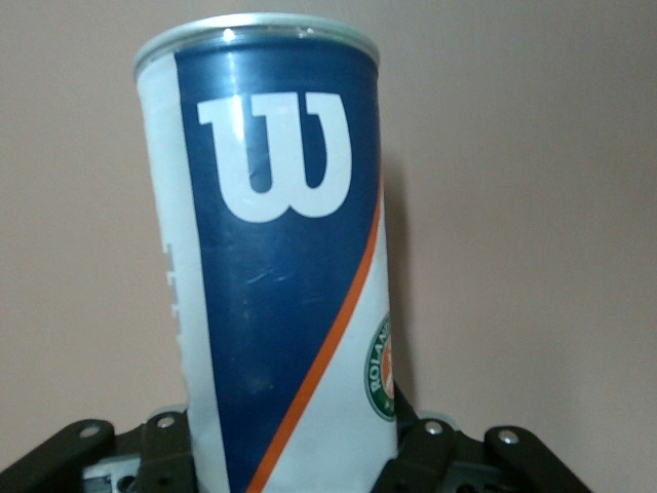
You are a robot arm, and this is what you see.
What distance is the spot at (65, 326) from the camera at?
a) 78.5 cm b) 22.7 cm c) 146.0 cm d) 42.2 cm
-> b
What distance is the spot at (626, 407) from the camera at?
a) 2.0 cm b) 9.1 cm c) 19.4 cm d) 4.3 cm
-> c
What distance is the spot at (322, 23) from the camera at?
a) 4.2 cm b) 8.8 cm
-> b
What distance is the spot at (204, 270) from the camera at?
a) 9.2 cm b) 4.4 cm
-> a
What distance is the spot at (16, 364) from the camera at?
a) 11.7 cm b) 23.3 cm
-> b
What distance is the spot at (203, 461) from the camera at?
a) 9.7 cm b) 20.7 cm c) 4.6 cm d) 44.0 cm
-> a
